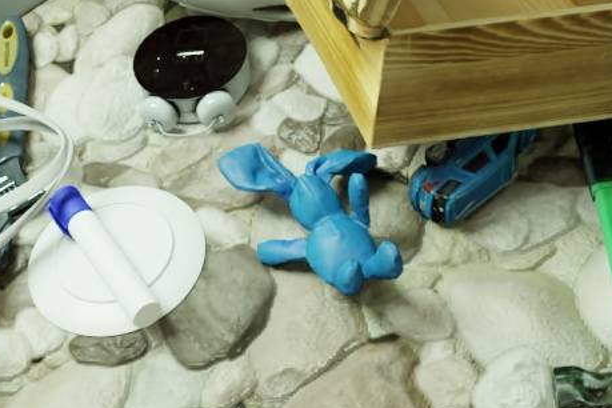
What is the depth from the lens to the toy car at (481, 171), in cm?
86.7
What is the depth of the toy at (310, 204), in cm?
84.9
